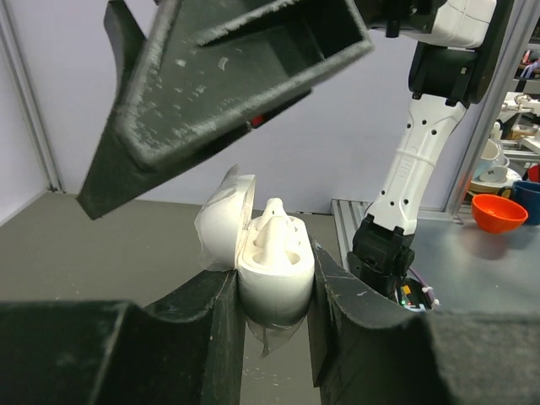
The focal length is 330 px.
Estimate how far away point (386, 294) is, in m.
0.54
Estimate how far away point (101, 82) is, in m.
0.72
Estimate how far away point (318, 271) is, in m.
0.10
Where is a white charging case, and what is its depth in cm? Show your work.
Pixel: (268, 248)
Opposite edges: (225, 189), (304, 315)
Size in the image = sqrt((304 - 225)^2 + (315 - 189)^2) = 149 px
Physical size: about 4.7 cm
Depth = focal length * physical size / size in the image = 330 * 4.7 / 149 = 10.4 cm
